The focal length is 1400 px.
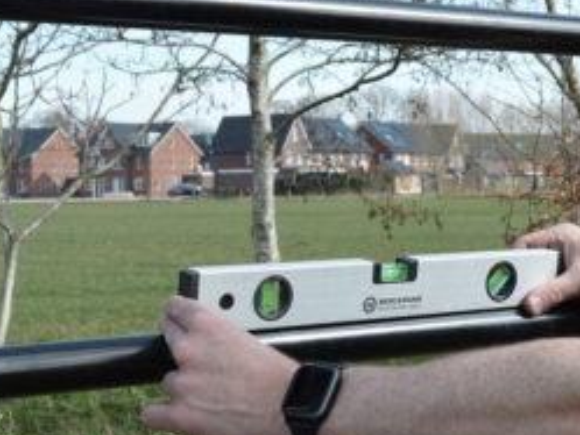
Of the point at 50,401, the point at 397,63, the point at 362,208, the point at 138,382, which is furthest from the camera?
the point at 50,401

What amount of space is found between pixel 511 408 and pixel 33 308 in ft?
37.4

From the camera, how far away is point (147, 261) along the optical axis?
14.5 meters

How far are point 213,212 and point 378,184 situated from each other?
13.1ft

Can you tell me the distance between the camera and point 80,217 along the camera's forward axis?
11912 mm

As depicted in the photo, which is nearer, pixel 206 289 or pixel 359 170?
pixel 206 289

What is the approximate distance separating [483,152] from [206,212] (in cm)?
473

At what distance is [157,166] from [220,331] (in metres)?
5.94

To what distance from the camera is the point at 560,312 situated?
1.32 meters

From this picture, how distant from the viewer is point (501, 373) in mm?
1095

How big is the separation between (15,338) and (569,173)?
4.61 metres

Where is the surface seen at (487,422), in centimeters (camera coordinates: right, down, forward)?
(15, 16, 109)

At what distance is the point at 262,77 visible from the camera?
675 centimetres

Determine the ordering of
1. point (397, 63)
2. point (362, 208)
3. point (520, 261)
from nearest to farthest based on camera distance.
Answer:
1. point (520, 261)
2. point (397, 63)
3. point (362, 208)

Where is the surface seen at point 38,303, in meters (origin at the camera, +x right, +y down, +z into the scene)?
(-2.15, 0.74, 12.57)

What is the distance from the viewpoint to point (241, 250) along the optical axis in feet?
33.5

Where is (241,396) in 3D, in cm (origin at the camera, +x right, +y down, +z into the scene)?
(-4, 14, 109)

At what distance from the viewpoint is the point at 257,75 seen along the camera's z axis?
264 inches

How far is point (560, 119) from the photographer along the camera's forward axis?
7.21 m

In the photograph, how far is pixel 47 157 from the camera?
23.4 ft

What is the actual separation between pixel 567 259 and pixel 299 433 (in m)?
0.43

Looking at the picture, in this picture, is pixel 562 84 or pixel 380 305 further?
pixel 562 84

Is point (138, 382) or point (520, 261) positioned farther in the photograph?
point (520, 261)
